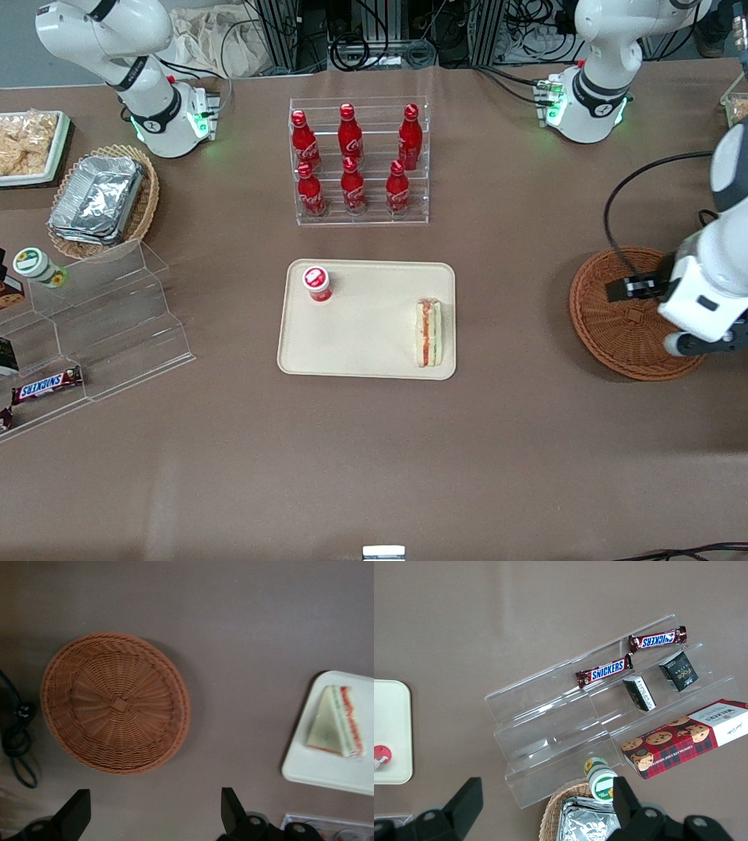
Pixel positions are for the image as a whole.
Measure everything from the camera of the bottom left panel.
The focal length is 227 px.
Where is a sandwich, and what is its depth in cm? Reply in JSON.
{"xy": [337, 720], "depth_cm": 46.8}
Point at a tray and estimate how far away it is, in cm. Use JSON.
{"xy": [327, 774], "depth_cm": 52.5}
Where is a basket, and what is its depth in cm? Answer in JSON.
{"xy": [115, 703], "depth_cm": 47.1}
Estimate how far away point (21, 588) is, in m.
0.429
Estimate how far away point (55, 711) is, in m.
0.448
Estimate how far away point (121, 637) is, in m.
0.399
